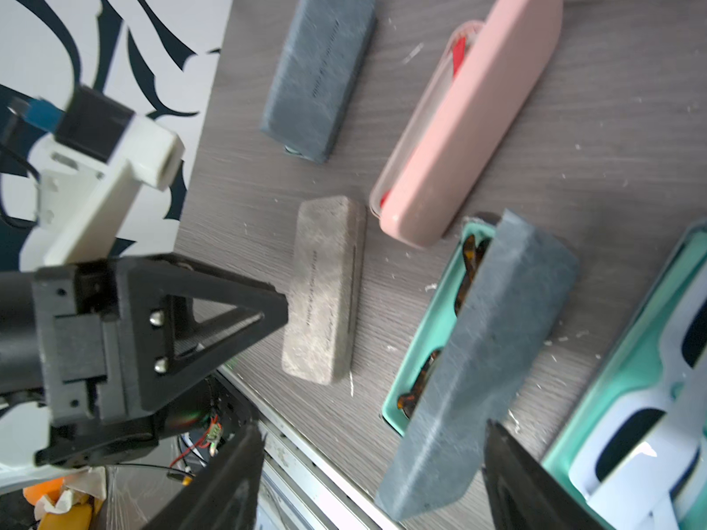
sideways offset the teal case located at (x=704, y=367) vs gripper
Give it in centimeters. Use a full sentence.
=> Centering the tool tip on the teal case located at (x=704, y=367) calls for a sideways translation of 14.6 cm right.
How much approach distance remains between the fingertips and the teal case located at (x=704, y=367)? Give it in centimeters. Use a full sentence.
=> Projected onto the approach axis, the distance from the fingertips to the teal case located at (x=704, y=367) comes to 4.0 cm.
